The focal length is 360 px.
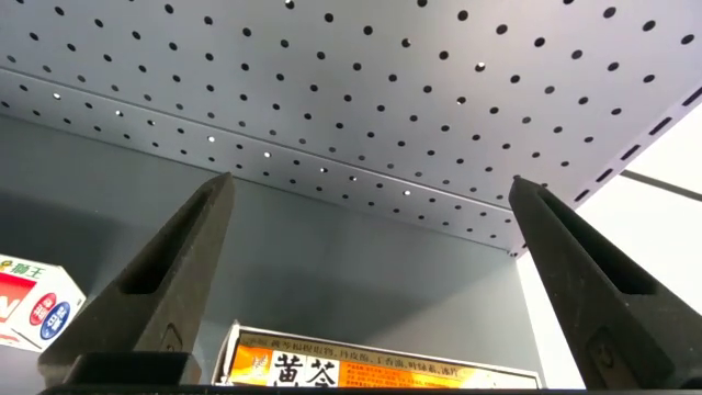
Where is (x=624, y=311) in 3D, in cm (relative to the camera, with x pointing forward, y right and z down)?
(7.3, 5.7, 2.3)

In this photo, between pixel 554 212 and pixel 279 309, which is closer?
pixel 554 212

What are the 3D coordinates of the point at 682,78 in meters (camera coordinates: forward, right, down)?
(0.207, 0.197, -0.070)

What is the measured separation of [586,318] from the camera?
0.084 metres

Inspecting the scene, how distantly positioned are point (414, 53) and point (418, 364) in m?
0.182

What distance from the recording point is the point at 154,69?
0.253 m

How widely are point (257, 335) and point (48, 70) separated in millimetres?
256

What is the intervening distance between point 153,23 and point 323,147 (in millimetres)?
139

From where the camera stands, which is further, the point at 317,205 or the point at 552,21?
the point at 317,205

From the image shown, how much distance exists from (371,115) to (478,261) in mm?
175

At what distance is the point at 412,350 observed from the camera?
0.262 m

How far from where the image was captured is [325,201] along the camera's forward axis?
0.328 m

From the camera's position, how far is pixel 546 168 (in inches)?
10.56

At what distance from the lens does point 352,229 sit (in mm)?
316

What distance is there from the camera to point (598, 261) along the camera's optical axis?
88mm

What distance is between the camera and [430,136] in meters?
0.261

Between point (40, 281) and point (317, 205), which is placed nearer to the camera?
point (40, 281)

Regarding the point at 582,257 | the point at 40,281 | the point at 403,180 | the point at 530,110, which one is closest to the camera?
the point at 582,257

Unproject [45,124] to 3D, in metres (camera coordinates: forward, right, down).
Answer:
(0.308, -0.260, -0.063)

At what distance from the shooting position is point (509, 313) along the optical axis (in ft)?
1.000

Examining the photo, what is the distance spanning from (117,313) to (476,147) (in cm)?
24.6

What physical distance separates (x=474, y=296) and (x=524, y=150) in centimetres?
13.0

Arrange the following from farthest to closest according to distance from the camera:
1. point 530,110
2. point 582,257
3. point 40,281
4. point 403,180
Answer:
point 403,180 > point 530,110 > point 40,281 > point 582,257
